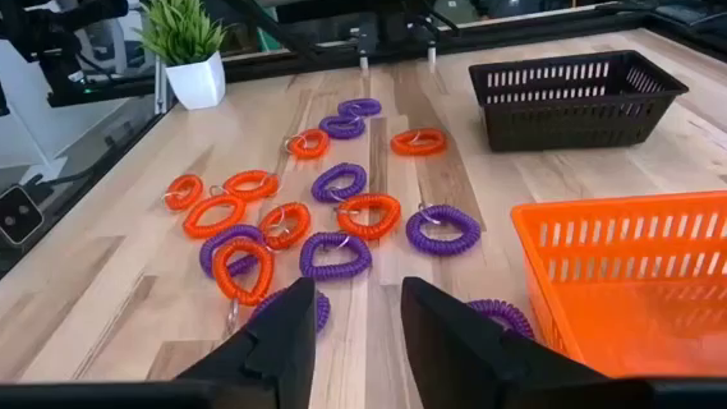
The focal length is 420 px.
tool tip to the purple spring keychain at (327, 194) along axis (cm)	26
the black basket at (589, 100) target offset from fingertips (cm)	right 21, up 3 and forward 26
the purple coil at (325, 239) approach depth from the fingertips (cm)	20
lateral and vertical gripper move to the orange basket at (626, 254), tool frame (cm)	right 16 and down 5
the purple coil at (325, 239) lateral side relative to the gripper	left
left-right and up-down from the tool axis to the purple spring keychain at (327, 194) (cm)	left 1 and down 5
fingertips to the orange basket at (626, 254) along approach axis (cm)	12
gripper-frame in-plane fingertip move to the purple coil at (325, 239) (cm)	left 1 and down 7
